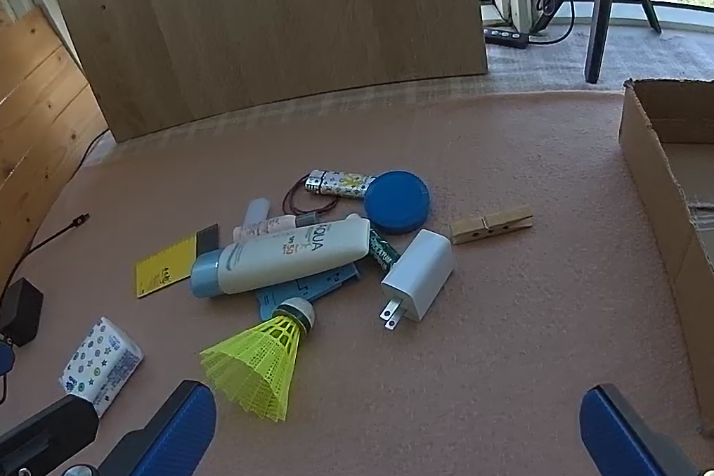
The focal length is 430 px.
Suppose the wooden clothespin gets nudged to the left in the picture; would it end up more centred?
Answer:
yes
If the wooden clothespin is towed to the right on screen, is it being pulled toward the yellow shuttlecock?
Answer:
no
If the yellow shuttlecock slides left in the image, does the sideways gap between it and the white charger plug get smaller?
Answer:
no
